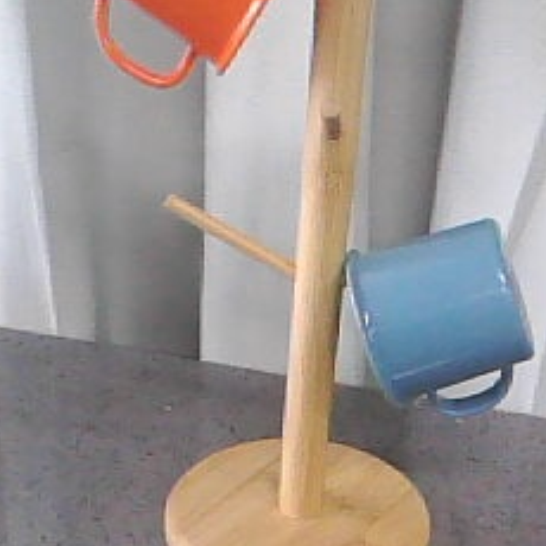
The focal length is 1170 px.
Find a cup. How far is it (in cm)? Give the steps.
Position in the image: (437, 302)
Edge pixels: (367, 345), (524, 305)
Apparent span = sqrt((524 - 367)^2 + (345 - 305)^2) = 162 px
Physical span: about 6.8 cm
Distance = focal length * physical span / apparent span = 1170 * 6.8 / 162 = 49.1 cm
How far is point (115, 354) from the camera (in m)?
0.714
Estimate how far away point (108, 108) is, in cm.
67.3
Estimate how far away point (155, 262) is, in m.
0.727
